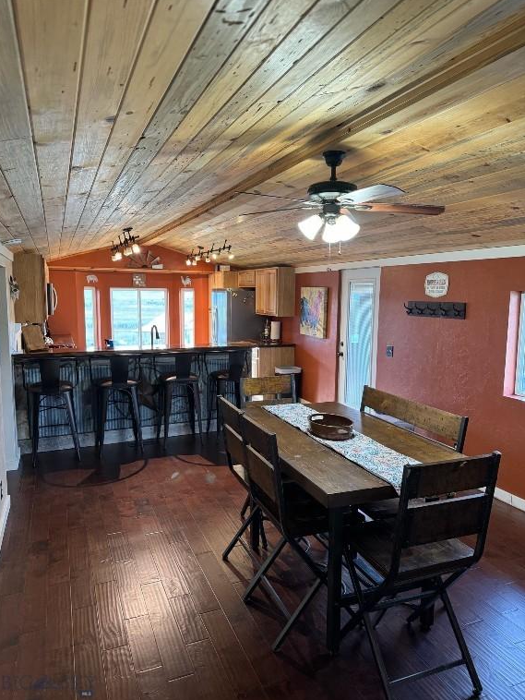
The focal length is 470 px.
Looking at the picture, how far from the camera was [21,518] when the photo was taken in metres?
3.31

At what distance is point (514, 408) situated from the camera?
142 inches

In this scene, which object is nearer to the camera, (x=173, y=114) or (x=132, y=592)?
(x=173, y=114)

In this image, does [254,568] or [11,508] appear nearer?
[254,568]

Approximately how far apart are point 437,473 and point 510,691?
1.02 metres

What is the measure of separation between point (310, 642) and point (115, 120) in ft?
7.63

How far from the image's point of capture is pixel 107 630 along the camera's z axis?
224 cm

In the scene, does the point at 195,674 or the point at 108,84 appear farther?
the point at 195,674

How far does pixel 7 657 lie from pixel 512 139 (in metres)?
3.12

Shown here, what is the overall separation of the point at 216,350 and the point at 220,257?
2396 mm

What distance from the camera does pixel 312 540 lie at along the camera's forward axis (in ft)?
10.2

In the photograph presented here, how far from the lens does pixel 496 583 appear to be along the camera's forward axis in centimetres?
265

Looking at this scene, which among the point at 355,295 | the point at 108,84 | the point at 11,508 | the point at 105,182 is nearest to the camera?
the point at 108,84

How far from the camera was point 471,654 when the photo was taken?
2126 mm

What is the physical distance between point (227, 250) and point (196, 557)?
4.47 meters

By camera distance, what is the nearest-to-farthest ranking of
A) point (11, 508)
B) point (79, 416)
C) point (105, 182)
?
point (105, 182), point (11, 508), point (79, 416)

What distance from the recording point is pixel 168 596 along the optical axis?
8.20 feet

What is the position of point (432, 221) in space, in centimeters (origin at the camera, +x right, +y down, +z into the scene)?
(124, -94, 341)

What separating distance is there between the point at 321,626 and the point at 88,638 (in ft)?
3.65

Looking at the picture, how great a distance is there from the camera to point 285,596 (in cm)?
254

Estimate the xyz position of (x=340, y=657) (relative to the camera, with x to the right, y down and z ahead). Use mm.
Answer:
(349, 1386, 2110)

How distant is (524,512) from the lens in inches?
139

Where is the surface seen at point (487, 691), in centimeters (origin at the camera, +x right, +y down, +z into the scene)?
(93, 141, 193)
